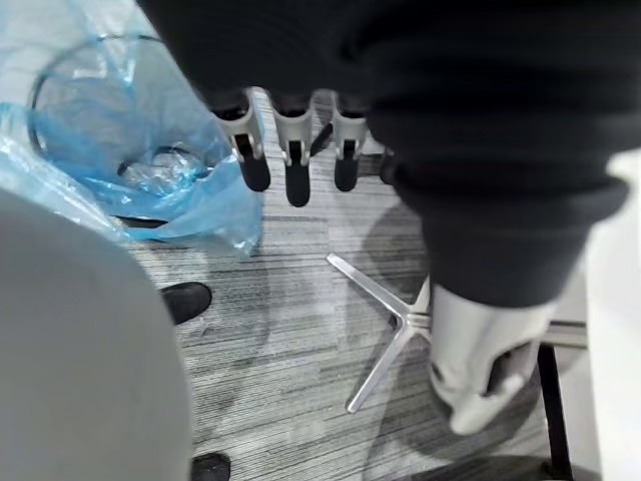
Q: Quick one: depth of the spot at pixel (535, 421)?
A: roughly 86.4 centimeters
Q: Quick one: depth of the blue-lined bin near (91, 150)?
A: roughly 41.0 centimeters
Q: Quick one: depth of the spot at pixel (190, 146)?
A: roughly 54.6 centimeters
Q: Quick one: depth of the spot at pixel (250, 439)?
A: roughly 56.9 centimeters
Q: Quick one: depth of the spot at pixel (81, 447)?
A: roughly 10.9 centimeters
